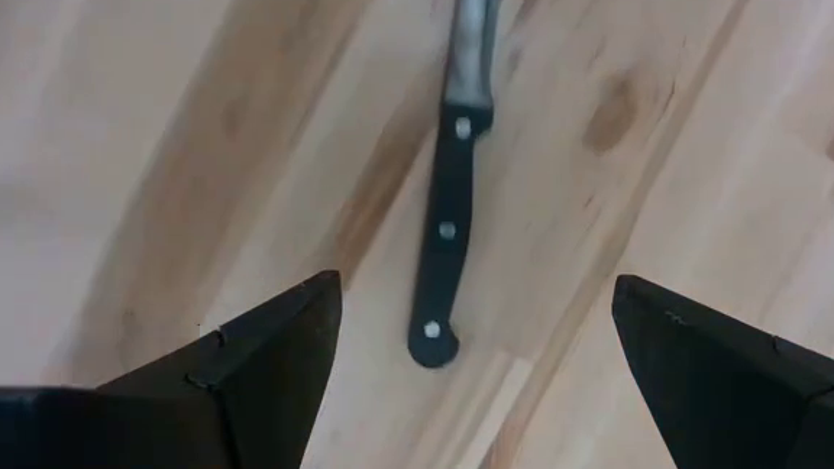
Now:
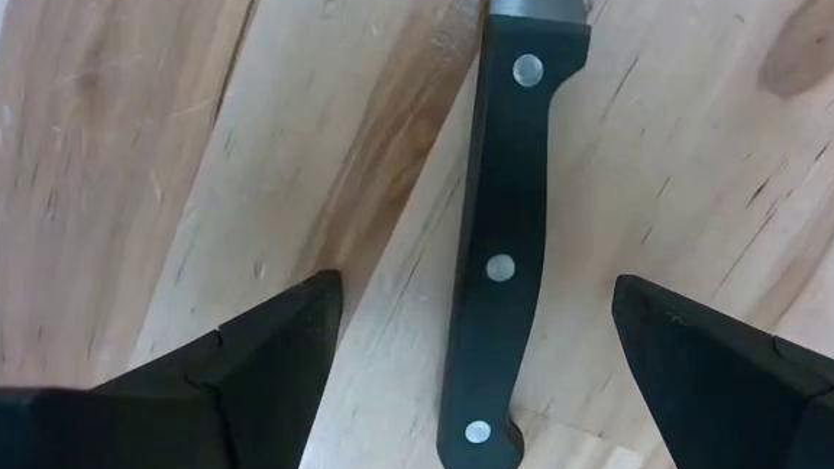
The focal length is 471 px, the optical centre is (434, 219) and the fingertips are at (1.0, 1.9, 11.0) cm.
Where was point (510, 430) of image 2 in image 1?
[452, 335]
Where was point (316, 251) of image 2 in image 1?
[335, 235]
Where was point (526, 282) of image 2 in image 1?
[460, 239]
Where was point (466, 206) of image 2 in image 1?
[428, 200]
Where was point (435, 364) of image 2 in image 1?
[406, 299]
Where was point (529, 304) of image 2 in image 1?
[461, 252]
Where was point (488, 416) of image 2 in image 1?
[438, 318]
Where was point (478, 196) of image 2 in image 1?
[435, 193]
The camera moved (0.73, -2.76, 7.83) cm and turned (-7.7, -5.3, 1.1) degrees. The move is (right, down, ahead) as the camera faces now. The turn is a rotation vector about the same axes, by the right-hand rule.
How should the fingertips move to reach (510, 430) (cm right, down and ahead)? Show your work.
In image 1: (452, 335)
Lens distortion: small
With the camera's turn undone = (452, 335) rotated by (7.7, 5.3, -1.1) degrees = (497, 269)
Parallax in y = 269 - 430 = -161 px
Pixels from centre = 269 - 219 = 50 px
Depth = (focal length · move down - pixels from centre · move ahead) / parallax = (471 · (-2.76) - 50 · 7.83) / (-161) = (-1299.96 - 391.5) / (-161) = -1691.46 / (-161) = 10.5 cm
Right of the camera = (x - centre x) · depth / focal length = (510 - 434) · 10.5 / 471 = 1.7 cm
Down from the camera = (y - centre y) · depth / focal length = (430 - 219) · 10.5 / 471 = 4.7 cm
From the fingertips = (right, down, depth) - fingertips = (1.7, 4.7, 10.5) - (1.0, 1.9, 11.0) = (0.7, 2.8, -0.5) cm
Is that point where the fingertips would close? no
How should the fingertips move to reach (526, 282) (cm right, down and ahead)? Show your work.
In image 1: (460, 239)
Lens distortion: small
With the camera's turn undone = (460, 239) rotated by (7.7, 5.3, -1.1) degrees = (504, 174)
Parallax in y = 174 - 282 = -108 px
Pixels from centre = 174 - 219 = -45 px
Depth = (focal length · move down - pixels from centre · move ahead) / parallax = (471 · (-2.76) - (-45) · 7.83) / (-108) = (-1299.96 - (-352.35)) / (-108) = -947.61 / (-108) = 8.8 cm
Right of the camera = (x - centre x) · depth / focal length = (526 - 434) · 8.8 / 471 = 1.7 cm
Down from the camera = (y - centre y) · depth / focal length = (282 - 219) · 8.8 / 471 = 1.2 cm
From the fingertips = (right, down, depth) - fingertips = (1.7, 1.2, 8.8) - (1.0, 1.9, 11.0) = (0.7, -0.7, -2.2) cm
Is that point where the fingertips would close? maybe
